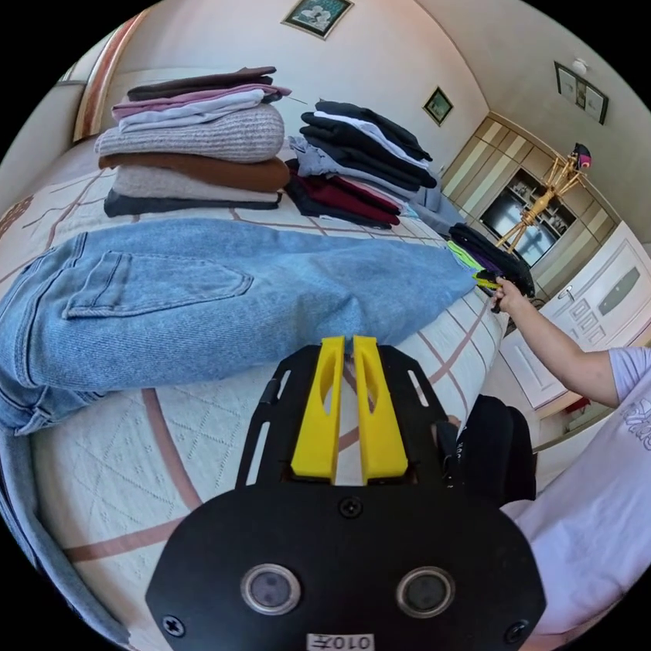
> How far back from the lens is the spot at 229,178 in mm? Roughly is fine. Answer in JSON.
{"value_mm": 419}
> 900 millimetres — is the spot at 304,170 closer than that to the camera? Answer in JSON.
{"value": true}
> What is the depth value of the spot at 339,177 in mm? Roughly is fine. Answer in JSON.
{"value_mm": 579}
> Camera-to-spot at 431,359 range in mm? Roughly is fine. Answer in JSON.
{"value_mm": 410}
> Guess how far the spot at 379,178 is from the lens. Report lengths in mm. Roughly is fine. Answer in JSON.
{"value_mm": 593}
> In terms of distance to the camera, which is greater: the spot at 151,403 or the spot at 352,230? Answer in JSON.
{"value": "spot at 352,230"}
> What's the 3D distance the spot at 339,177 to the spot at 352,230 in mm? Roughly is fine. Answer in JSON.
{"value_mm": 182}
